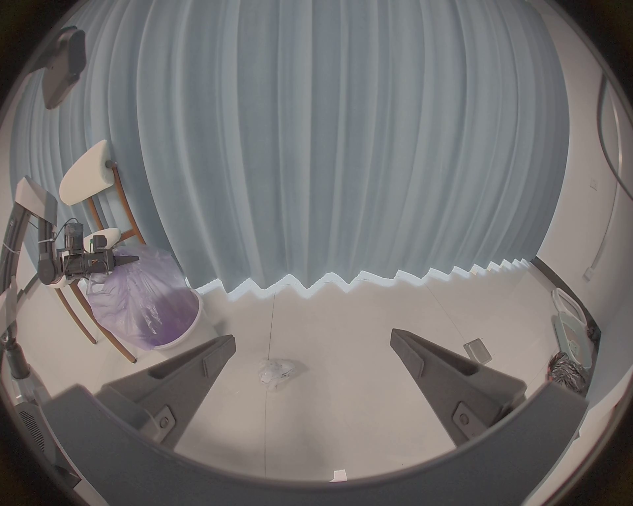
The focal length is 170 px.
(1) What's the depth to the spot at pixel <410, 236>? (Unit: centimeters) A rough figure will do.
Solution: Roughly 68 centimeters from the viewpoint.
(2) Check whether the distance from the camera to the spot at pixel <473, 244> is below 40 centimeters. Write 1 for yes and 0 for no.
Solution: 0
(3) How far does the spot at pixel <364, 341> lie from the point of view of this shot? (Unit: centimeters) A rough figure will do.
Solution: 58 centimeters, roughly.
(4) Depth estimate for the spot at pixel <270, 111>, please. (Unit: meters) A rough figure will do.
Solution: 0.42 meters, roughly.
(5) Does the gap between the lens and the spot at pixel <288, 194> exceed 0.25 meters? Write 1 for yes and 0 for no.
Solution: 1
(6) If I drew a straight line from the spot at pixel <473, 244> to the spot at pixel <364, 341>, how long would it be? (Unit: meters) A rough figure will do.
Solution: About 0.79 meters apart.
